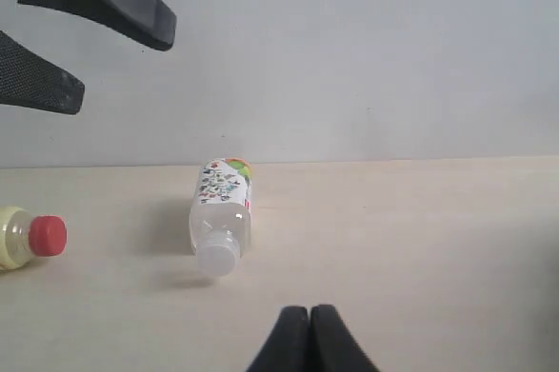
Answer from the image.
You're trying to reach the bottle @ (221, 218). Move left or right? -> Left.
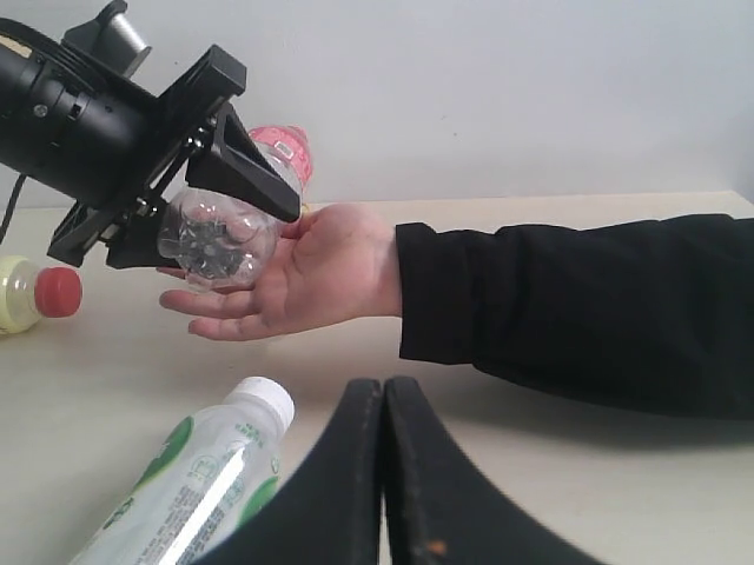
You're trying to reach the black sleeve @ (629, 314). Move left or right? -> Right.
